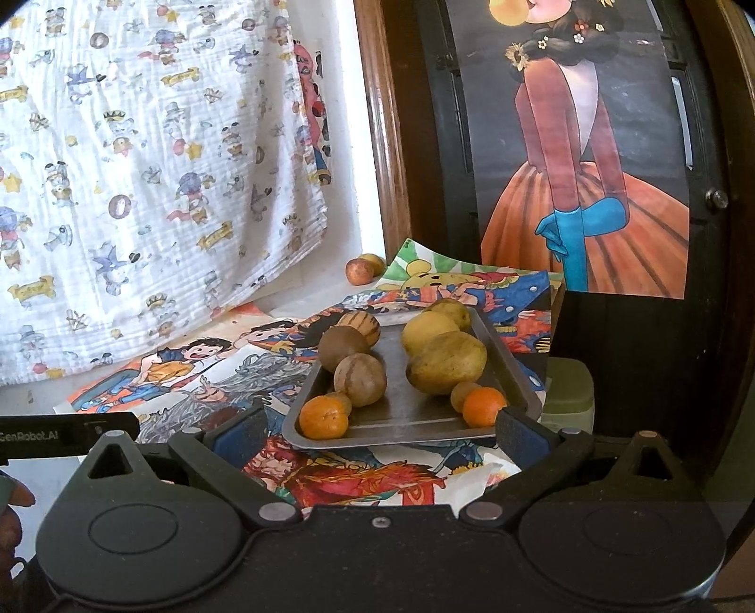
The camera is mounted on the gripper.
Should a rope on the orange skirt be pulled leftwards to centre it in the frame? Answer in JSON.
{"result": "yes"}

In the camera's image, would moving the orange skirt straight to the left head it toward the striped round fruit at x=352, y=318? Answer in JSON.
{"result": "yes"}

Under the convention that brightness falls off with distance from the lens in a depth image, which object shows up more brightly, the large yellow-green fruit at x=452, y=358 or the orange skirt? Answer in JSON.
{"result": "the large yellow-green fruit"}

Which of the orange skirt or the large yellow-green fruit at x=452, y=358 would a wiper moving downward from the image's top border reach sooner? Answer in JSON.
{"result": "the orange skirt"}

